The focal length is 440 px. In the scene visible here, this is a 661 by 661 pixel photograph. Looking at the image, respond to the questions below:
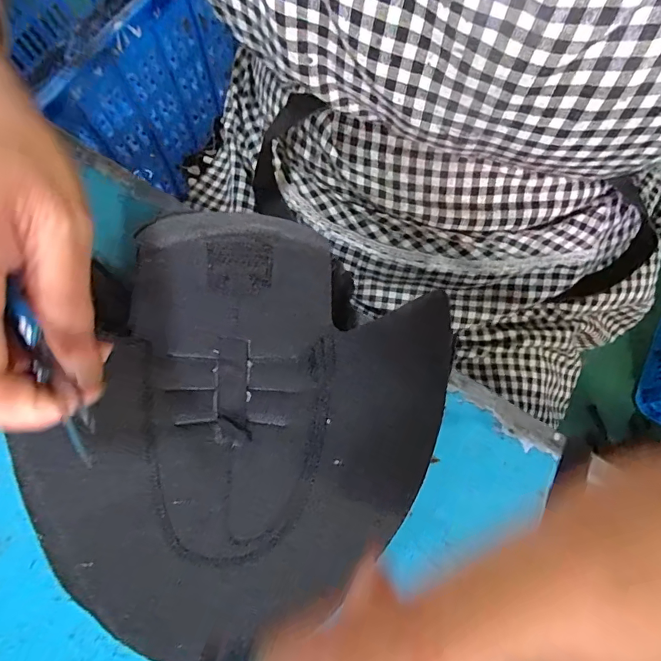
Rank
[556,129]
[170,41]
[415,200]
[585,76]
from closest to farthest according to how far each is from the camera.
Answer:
[585,76]
[556,129]
[415,200]
[170,41]

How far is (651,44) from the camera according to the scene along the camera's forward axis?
15.0 cm

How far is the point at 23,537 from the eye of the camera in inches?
8.65

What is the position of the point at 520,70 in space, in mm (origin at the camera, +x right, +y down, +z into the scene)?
(72, -98, 166)

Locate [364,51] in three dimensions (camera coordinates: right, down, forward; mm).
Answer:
(15, -119, 189)

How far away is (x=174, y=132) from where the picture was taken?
1.889 ft

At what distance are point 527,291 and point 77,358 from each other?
0.977ft

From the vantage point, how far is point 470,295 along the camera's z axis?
34.3 centimetres

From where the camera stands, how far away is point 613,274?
33.3cm

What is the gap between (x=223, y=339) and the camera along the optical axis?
203 mm

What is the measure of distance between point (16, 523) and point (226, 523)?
0.119m

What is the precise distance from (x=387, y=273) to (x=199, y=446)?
0.193 m

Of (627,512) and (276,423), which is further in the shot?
(276,423)

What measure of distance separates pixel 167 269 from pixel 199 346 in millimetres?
38

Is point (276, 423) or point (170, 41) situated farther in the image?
point (170, 41)

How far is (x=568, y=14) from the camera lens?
0.143 meters

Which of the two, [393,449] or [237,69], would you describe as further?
[237,69]

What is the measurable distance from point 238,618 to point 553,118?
240mm

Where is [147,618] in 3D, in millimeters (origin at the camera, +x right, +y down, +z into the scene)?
(-71, 112, 173)

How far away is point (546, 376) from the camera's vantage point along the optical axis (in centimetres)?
36.8

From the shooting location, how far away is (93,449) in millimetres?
191

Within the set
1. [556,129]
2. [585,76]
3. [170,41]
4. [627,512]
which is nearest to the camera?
[627,512]

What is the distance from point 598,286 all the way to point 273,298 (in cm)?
27.5
